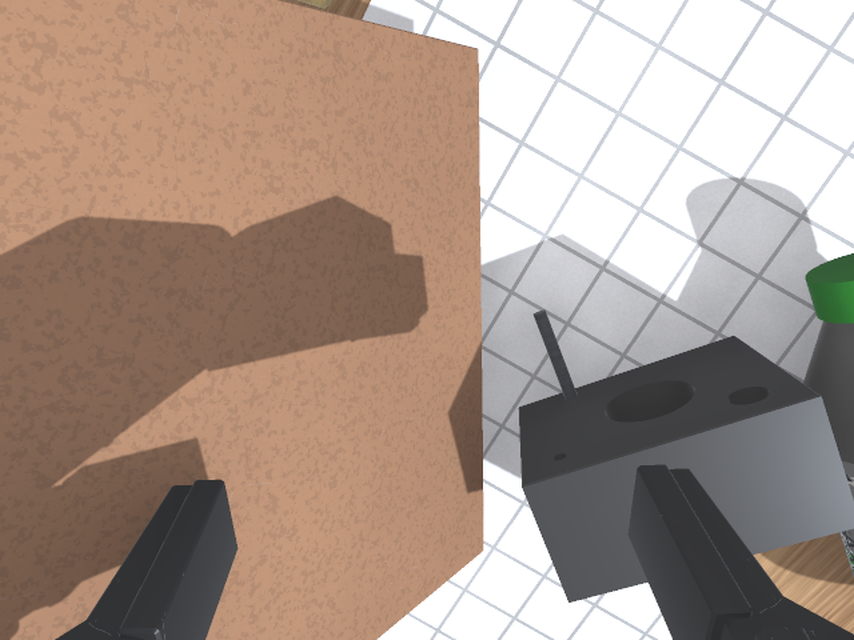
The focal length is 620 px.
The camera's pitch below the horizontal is 75 deg.
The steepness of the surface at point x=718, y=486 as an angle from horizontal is 0 deg.
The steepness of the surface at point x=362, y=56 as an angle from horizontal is 58 deg.
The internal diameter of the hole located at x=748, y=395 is 0.4 inches.
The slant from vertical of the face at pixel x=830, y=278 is 1 deg.
